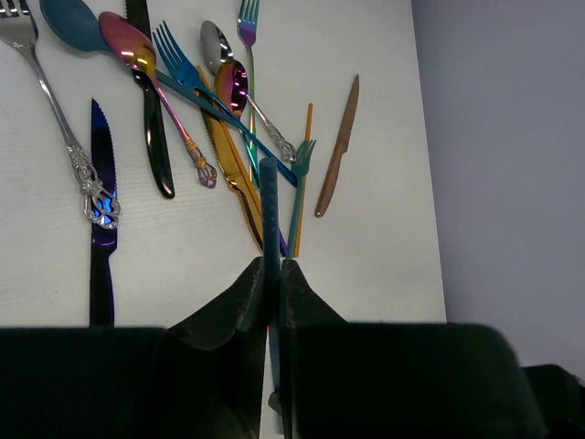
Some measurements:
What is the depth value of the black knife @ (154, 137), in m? 0.300 m.
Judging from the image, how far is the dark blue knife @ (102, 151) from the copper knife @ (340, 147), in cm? 28.6 cm.
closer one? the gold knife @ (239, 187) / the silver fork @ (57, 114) The silver fork.
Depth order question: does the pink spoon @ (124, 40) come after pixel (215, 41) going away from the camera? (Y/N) N.
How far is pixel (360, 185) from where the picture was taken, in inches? 19.5 in.
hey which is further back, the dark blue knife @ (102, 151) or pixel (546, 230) Pixel (546, 230).
